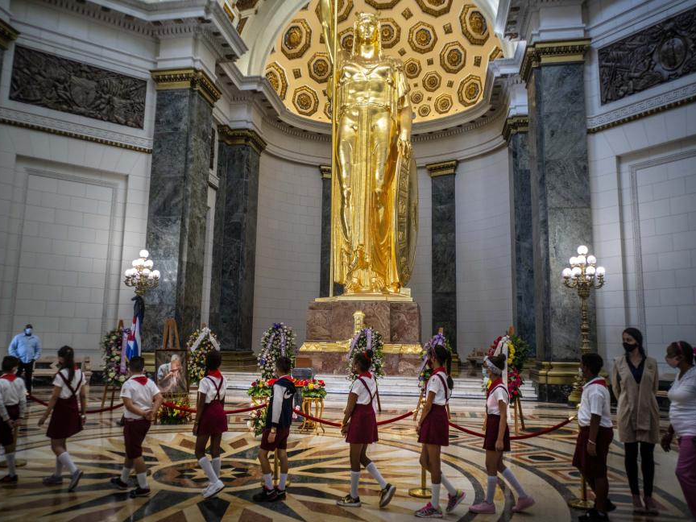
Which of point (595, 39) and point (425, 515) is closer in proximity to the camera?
point (425, 515)

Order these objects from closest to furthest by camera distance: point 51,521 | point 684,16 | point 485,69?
point 51,521, point 684,16, point 485,69

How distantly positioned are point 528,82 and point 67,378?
11.1m

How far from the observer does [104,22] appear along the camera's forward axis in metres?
12.6

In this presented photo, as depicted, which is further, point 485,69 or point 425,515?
point 485,69

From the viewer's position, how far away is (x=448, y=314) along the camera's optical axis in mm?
17965

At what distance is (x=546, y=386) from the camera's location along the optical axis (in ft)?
33.8

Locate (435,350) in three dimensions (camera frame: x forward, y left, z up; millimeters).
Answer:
(4376, -711, -732)

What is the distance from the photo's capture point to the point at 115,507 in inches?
160

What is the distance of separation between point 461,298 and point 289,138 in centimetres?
822

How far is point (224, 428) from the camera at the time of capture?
463 centimetres

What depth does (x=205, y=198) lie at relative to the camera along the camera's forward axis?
13.5 metres

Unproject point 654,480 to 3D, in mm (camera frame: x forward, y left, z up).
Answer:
(5132, -2908, -2084)

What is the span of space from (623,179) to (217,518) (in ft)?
32.8

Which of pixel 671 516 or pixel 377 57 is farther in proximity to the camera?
pixel 377 57

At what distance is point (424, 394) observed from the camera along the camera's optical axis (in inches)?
316

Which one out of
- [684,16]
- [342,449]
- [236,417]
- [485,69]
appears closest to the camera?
[342,449]

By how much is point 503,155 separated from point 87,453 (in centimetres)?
1507

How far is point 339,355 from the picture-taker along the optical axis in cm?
1254

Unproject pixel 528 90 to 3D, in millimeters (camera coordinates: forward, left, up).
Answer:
(12274, -4100, 3883)

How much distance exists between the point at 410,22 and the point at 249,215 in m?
9.17

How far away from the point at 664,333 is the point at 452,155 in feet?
34.4

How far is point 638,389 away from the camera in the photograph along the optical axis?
14.4 feet
